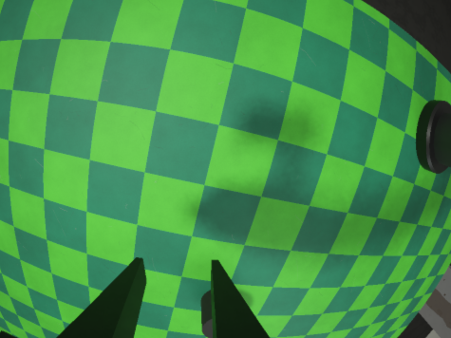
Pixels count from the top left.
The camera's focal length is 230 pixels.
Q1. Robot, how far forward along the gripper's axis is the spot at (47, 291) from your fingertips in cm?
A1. 9.5 cm or so.

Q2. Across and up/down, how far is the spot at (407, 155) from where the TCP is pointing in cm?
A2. Roughly 24.4 cm right and 2.9 cm up.

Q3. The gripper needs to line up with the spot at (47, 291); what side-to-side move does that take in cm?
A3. Looks like 19.0 cm left.

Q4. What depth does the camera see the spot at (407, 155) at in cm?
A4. 18.9 cm or so.

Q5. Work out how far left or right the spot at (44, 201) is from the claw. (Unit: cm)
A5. Something like 14.7 cm left.

